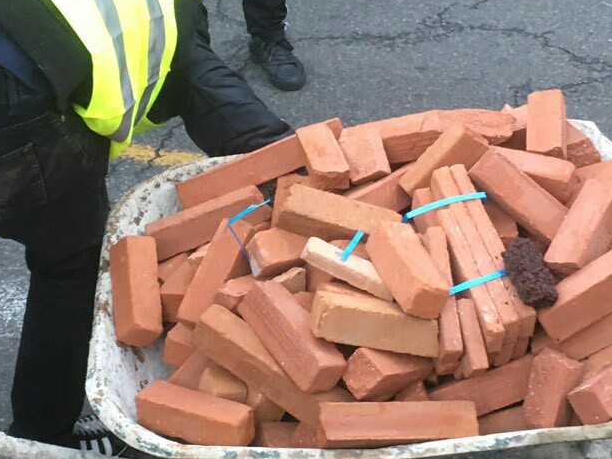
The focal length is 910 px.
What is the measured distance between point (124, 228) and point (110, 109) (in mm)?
559

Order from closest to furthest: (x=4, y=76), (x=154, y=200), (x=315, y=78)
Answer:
(x=4, y=76) → (x=154, y=200) → (x=315, y=78)

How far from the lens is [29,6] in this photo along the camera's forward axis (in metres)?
1.77

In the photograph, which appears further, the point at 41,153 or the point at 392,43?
the point at 392,43

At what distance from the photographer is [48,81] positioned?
5.96 feet

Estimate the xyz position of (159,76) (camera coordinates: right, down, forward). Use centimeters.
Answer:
(-34, -35, 209)

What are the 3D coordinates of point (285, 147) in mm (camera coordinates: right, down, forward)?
(-54, -216, 2395)

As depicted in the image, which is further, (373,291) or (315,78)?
(315,78)

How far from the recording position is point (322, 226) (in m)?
2.28

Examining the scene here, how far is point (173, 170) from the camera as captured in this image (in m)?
2.57

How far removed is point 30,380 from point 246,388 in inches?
22.8

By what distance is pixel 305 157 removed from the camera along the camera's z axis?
2.39m

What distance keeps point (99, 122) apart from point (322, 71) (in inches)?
111

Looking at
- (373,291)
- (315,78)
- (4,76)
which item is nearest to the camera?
(4,76)

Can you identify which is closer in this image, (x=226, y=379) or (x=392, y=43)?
(x=226, y=379)

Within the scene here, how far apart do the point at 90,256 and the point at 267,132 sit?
552 mm

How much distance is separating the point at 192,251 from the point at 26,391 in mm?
572

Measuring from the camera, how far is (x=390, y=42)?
488 centimetres

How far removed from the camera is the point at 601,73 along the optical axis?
14.7 feet

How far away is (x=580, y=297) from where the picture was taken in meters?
2.06

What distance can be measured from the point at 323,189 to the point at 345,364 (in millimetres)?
548

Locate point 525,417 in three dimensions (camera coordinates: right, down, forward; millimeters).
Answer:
(501, 429, 2082)

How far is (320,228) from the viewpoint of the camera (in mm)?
2284
